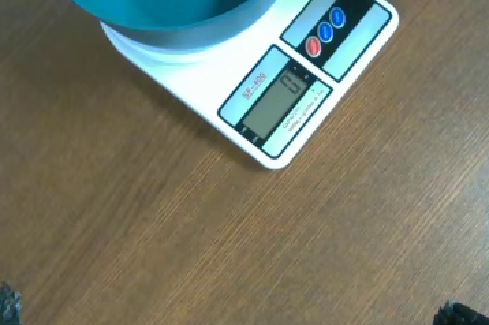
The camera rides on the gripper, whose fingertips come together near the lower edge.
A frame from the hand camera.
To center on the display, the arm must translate right.
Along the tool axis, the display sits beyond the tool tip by 24.3 cm.
